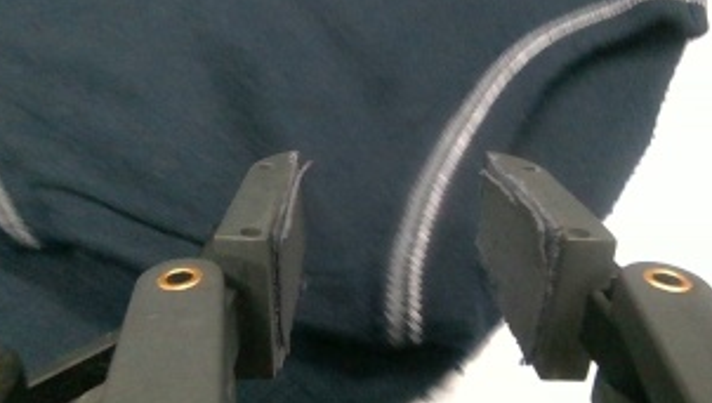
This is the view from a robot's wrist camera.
Q1. Say the depth of the surface at [581, 361]. Give it in mm. Just the number.
A1. 80

Q2. Camera distance of the surface at [147, 142], in mm? Just the number.
A2. 195

Q3. The surface at [88, 269] and the surface at [633, 126]: distance, in mm? Just the number.
A3. 203

